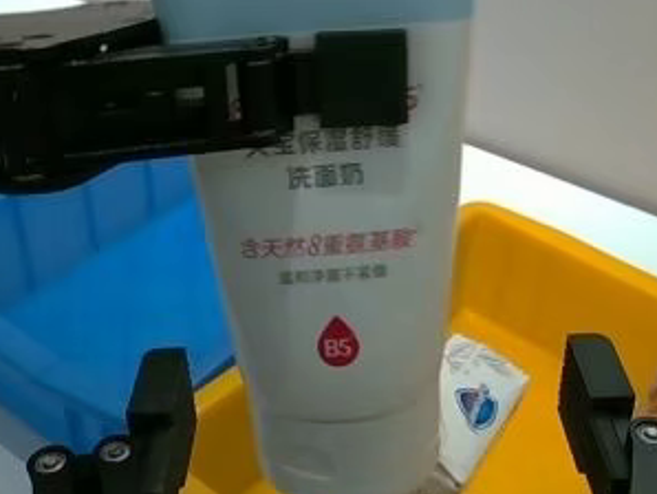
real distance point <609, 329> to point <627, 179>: 18.1 cm.
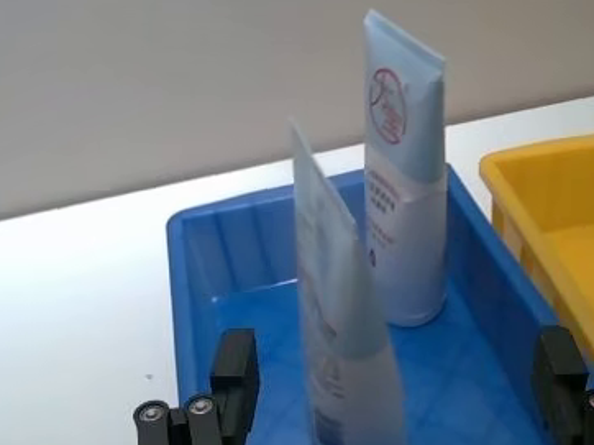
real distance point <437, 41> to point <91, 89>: 28.5 cm.
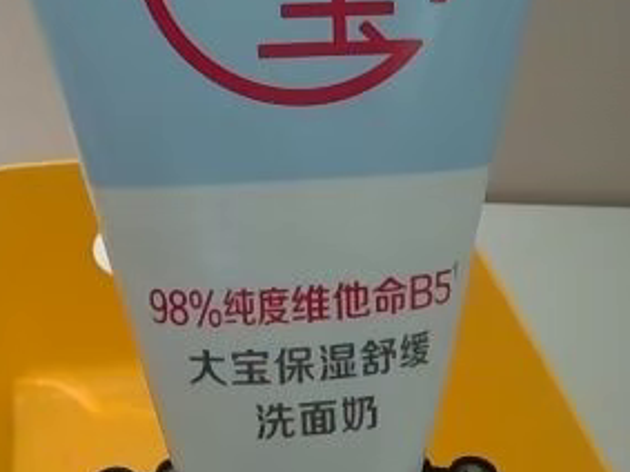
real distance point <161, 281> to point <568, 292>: 41.3 cm.
